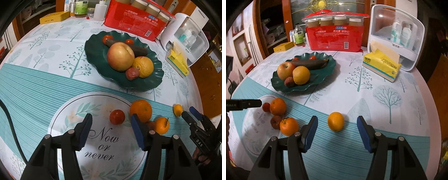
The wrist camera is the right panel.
Say the depth of point column 294, row 71. A rough figure will do.
Depth: 21 centimetres.
Estimate the distance from the camera to the lone small orange at pixel column 335, row 123. A rough figure will do.
It's 14 centimetres away.
In this picture, how far from the camera is point column 326, row 108? A rough figure will do.
19 centimetres.
Estimate how far from the lens point column 275, row 89 is. A rough figure will do.
Depth: 20 centimetres.
Estimate the distance from the camera to point column 296, row 100. A rough figure will do.
I'd say 20 centimetres.
Along the viewing direction, how far away is point column 298, row 44? A rough figure will do.
52 centimetres, roughly.
which is nearer, point column 313, row 76 or point column 353, row 152
Point column 353, row 152 sits closer.
Find the distance between the lone small orange at pixel column 335, row 123 and point column 275, row 89. A rough figure will do.
Close to 20 centimetres.
